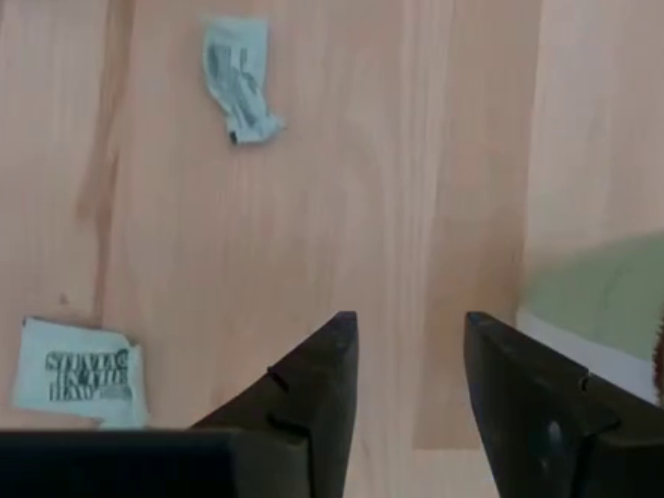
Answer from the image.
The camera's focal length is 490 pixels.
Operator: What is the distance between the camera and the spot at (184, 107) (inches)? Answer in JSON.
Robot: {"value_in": 8.3}
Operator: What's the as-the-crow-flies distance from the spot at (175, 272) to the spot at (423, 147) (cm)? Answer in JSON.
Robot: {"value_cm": 12.4}
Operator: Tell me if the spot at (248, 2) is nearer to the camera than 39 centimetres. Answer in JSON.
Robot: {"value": true}
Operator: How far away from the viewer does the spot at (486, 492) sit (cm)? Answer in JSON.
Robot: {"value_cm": 23.1}
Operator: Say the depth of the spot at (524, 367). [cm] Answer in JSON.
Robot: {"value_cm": 7.4}
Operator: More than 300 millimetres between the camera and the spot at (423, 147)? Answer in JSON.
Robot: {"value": false}
